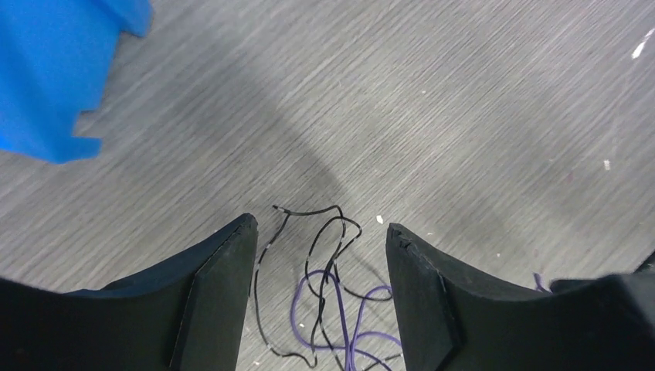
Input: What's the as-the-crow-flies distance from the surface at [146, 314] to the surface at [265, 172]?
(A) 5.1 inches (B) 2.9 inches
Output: (A)
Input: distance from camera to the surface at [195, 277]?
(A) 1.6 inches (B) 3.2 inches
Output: (B)
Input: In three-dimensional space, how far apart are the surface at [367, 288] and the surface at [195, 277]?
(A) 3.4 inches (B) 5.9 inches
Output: (B)
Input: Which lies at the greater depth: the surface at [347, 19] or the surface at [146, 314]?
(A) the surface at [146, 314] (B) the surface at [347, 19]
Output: (B)
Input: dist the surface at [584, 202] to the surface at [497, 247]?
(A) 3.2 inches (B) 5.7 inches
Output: (A)
